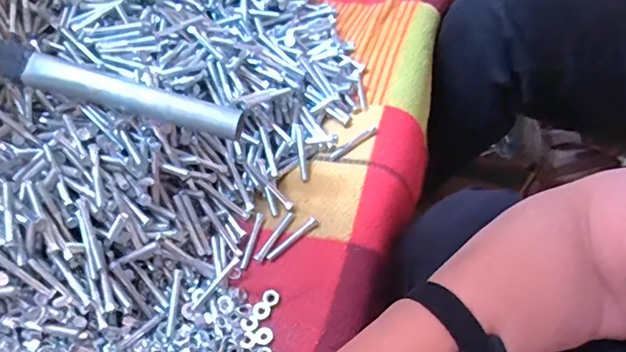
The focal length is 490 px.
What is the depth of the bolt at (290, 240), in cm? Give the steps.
Edges: (269, 261), (316, 219)
Actual size ≈ 5.7 cm
Size in pixels = √((316 − 269)² + (261 − 219)²) = 63 px
Distance = focal length × actual size / size in pixels = 490 × 5.7 / 63 = 44.3 cm
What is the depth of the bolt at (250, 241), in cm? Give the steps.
Edges: (261, 213), (242, 270)
Actual size ≈ 5.5 cm
Size in pixels = √((261 − 242)² + (270 − 213)²) = 60 px
Distance = focal length × actual size / size in pixels = 490 × 5.5 / 60 = 44.9 cm
